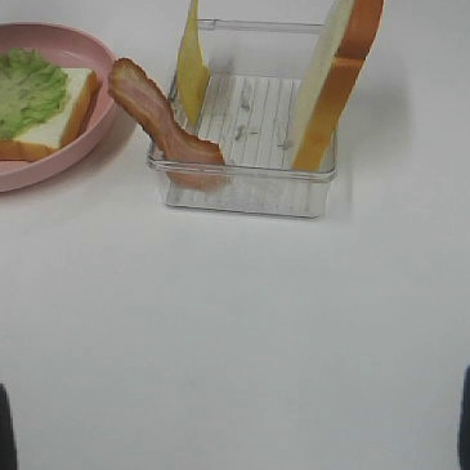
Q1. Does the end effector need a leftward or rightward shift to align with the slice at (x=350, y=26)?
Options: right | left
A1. right

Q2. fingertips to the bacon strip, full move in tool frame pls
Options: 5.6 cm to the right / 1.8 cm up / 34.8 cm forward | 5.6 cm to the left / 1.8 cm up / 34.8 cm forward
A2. 5.6 cm to the left / 1.8 cm up / 34.8 cm forward

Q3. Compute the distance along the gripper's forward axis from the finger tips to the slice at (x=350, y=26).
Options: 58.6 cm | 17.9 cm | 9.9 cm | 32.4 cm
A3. 32.4 cm

